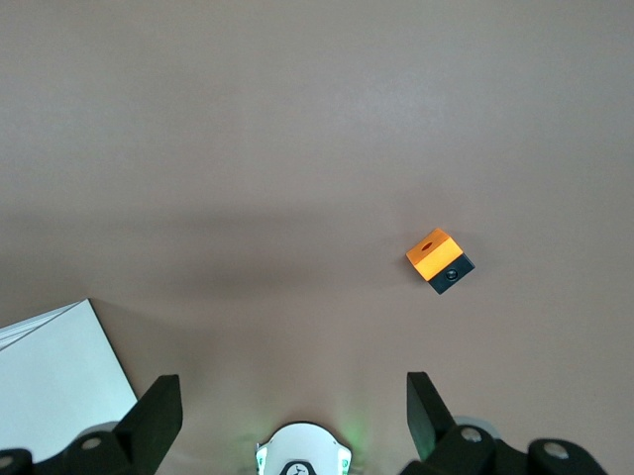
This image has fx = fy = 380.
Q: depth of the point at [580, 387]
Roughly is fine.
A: 714 mm
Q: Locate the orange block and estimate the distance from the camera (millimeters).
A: [438, 259], 590 mm
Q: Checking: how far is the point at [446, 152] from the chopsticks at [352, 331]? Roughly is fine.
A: not in this picture
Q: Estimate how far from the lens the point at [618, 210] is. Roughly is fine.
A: 634 mm
